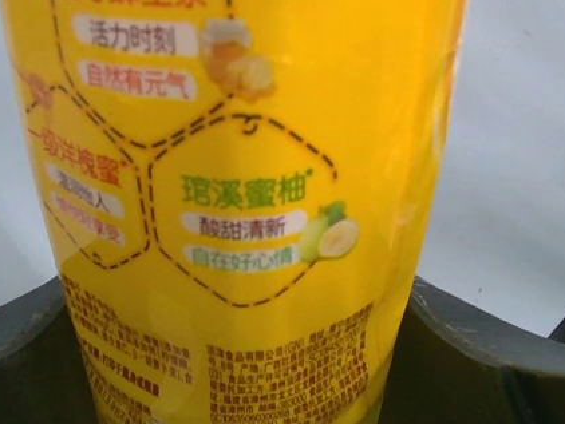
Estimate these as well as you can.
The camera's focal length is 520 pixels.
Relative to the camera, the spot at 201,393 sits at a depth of 7.9 centimeters.
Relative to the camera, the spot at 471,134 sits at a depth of 45.4 centimeters.
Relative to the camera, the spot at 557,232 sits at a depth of 42.7 centimeters.
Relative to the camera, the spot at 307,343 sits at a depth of 7.8 centimeters.
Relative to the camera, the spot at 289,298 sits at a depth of 7.2 centimeters.
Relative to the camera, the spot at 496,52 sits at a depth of 48.2 centimeters.
